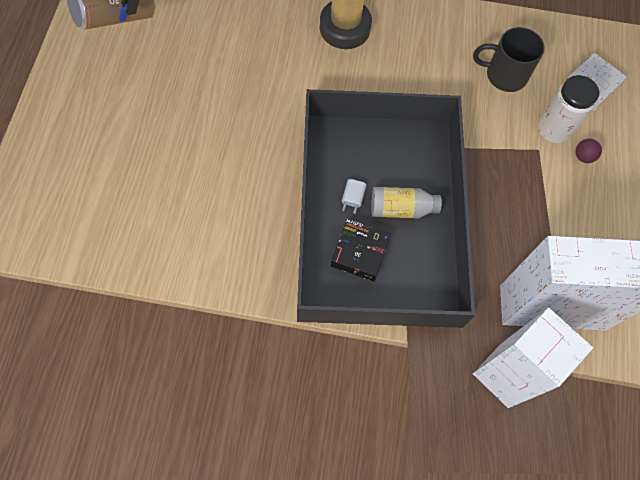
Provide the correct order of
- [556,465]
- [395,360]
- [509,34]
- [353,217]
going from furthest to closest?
[395,360] > [509,34] > [353,217] > [556,465]

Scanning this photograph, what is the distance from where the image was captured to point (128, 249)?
1.03m

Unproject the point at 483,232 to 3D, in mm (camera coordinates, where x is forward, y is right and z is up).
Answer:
(1065, 272, 12)

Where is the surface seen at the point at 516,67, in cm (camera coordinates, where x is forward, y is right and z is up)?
(110.8, 34.0, 29.9)

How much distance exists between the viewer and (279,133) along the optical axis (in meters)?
1.12

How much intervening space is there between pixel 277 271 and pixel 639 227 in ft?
2.01

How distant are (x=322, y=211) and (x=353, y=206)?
53 millimetres

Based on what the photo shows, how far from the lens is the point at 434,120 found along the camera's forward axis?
113.9 centimetres

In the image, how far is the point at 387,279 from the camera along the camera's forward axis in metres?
1.03

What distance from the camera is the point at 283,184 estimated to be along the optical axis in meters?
1.09

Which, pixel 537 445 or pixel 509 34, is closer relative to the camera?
pixel 537 445

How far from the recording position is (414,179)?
1095 mm

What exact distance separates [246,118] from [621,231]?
67.0 cm

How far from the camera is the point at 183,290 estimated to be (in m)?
1.01

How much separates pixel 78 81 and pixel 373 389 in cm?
99.0

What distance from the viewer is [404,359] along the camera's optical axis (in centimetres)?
164.8

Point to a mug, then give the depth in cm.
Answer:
(507, 68), 111.9 cm

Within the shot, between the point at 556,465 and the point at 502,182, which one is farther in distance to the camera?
the point at 502,182
